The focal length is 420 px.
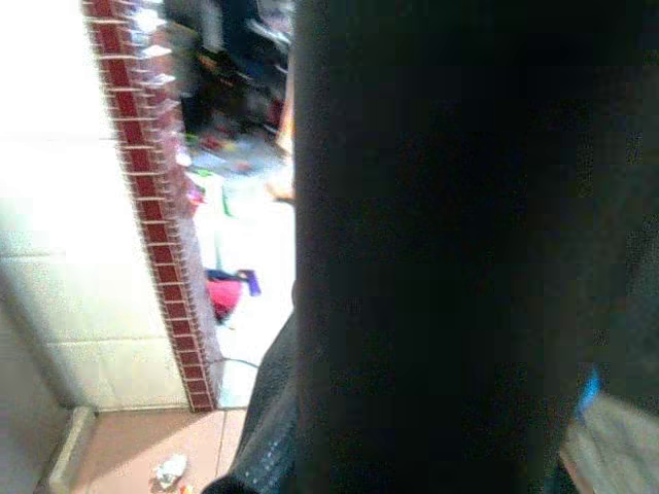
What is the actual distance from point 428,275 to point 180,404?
1.22m

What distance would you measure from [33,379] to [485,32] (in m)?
1.11

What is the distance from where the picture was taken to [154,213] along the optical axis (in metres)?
0.82

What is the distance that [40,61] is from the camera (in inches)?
26.92

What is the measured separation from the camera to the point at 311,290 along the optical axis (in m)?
0.07

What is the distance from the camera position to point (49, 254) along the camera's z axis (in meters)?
0.87

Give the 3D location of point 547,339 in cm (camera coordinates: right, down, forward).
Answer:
(3.2, 1.5, 6.2)

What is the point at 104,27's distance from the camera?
658 mm

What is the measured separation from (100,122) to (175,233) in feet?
0.79

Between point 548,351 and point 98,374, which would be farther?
point 98,374

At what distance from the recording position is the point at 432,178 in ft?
0.18

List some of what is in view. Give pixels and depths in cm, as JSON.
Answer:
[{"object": "dark shaft", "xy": [432, 248], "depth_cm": 5.9}]

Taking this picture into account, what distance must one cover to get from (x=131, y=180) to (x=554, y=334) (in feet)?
2.76

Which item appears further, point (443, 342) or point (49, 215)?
point (49, 215)

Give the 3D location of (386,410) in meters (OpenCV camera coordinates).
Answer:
(0.009, 0.028, 0.069)

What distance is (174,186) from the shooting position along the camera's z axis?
0.83m

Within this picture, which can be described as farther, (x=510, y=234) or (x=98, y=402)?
(x=98, y=402)

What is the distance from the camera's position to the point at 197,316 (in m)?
0.97
